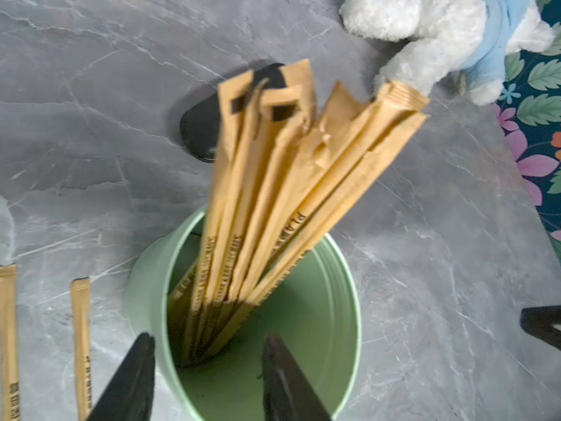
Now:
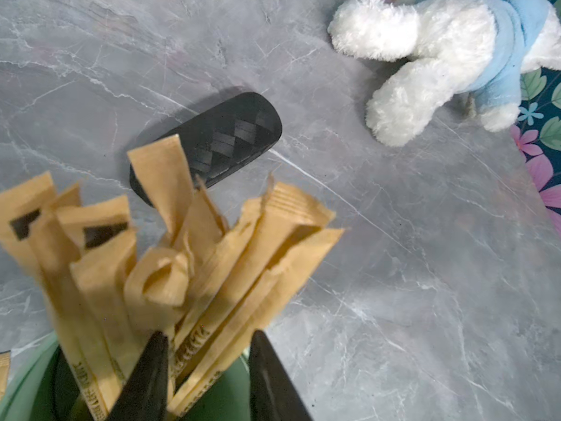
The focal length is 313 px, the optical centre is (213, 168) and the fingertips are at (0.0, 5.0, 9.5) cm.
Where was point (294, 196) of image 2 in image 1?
[402, 89]
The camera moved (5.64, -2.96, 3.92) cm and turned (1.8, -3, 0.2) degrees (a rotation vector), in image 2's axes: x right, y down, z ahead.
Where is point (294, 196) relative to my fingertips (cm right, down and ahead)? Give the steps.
In image 1: (402, 89)
Lens distortion: small
Without the rotation = (402, 89) rotated by (-1.8, 3, -0.2) degrees = (423, 96)
Disparity in x = 423 - 294 = 129 px
Pixels from centre = 423 - 213 = 210 px
Depth = (focal length * move right - pixels from centre * move ahead) / disparity = (313 * 5.64 - 210 * 3.92) / 129 = (1765.32 - 823.2) / 129 = 942.12 / 129 = 7.3 cm
Right of the camera = (x - centre x) * depth / focal length = (294 - 213) * 7.3 / 313 = 1.9 cm
Down from the camera = (y - centre y) * depth / focal length = (196 - 168) * 7.3 / 313 = 0.7 cm
From the fingertips = (right, down, depth) - fingertips = (1.9, 0.7, 7.3) - (0.0, 5.0, 9.5) = (1.9, -4.3, -2.2) cm
Would the fingertips close on that exact spot? no
